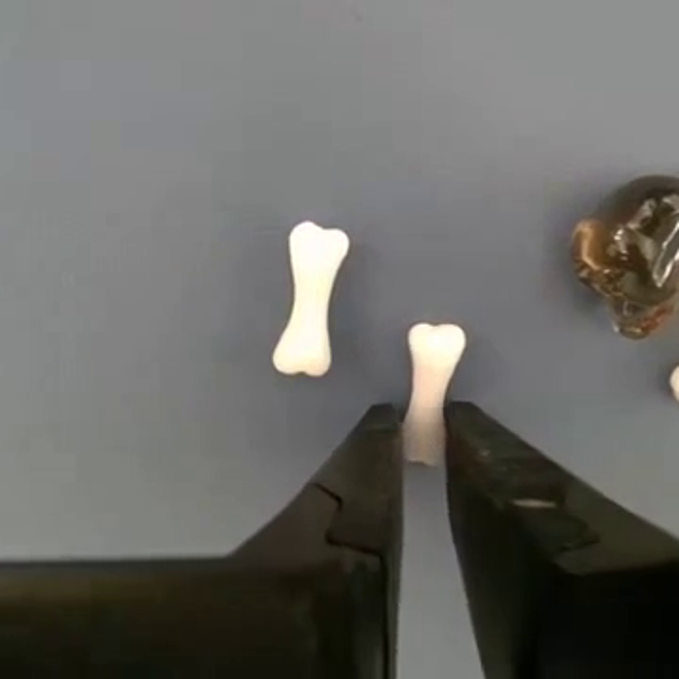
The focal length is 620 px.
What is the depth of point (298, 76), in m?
0.10
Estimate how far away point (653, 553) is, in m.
0.06
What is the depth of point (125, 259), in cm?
10.1
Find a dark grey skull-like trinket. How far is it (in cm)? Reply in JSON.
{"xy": [640, 251], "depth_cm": 9.0}
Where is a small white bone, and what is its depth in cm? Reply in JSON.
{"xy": [430, 380], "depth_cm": 10.3}
